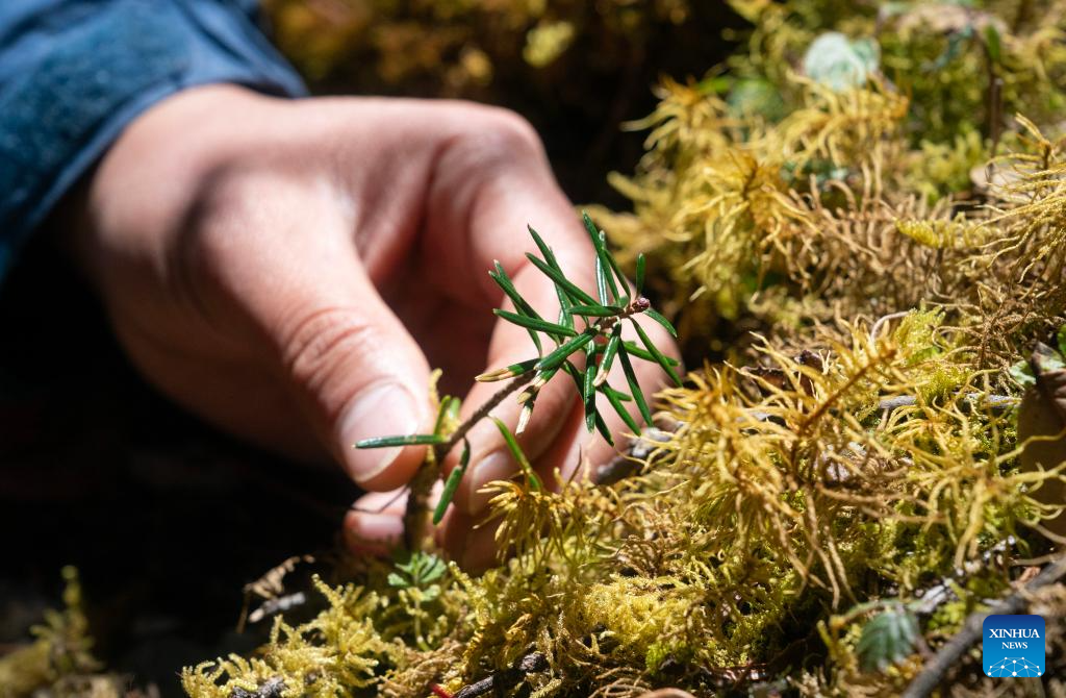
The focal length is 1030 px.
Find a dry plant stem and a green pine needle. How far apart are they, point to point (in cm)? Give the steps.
Dry plant stem: at (433, 467), depth ≈ 25.2 cm
Green pine needle: at (402, 441), depth ≈ 22.7 cm
Difference in the image plane ≈ 1.0 cm
Depth difference = 25.2 - 22.7 = 2.5 cm
Straight-line distance = √(difference in the image plane² + depth difference²) = √(1.0² + 2.5²) = 2.7 cm
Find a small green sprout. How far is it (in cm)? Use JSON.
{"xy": [557, 354], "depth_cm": 20.8}
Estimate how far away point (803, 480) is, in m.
0.207
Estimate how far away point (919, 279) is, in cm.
26.9
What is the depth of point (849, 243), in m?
0.274
